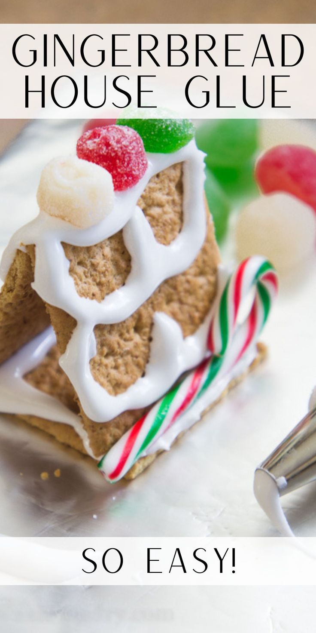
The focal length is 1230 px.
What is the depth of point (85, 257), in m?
0.296
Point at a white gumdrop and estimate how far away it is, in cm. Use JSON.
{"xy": [76, 191], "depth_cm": 28.1}
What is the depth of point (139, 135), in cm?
30.3
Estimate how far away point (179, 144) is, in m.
0.311
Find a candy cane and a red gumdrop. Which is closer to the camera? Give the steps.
Candy cane: pixel (210, 367), depth: about 34.0 cm
Red gumdrop: pixel (115, 153), depth: about 29.4 cm
Comparison: 29.4 < 34.0
Closer: red gumdrop
